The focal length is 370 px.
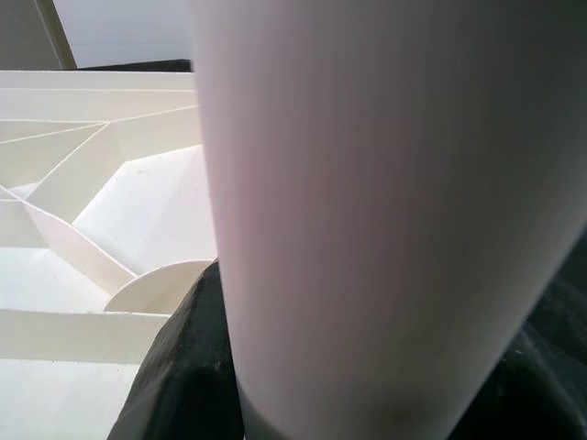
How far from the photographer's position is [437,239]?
0.05 m

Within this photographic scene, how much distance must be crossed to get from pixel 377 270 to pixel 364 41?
3.0cm

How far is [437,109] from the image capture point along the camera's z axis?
4.2 centimetres

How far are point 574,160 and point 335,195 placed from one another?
0.03 meters

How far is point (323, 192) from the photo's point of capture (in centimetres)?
4.9

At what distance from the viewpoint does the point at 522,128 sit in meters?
0.04

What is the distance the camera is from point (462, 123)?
4.2 cm

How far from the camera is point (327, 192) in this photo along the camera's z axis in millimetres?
49

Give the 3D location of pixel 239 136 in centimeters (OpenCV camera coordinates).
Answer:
(-0.7, -1.1, 5.2)

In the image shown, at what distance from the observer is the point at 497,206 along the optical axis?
0.05 m

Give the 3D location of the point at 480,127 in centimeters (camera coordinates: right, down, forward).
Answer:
(2.1, -1.0, 4.2)

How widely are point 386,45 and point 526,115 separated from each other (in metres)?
0.02

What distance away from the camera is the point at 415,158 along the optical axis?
45mm

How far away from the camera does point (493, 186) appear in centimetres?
4.6

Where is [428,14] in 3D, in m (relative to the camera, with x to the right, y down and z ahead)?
(0.014, -0.021, 0.038)

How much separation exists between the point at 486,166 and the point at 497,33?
14 mm

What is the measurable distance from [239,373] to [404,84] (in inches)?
1.97
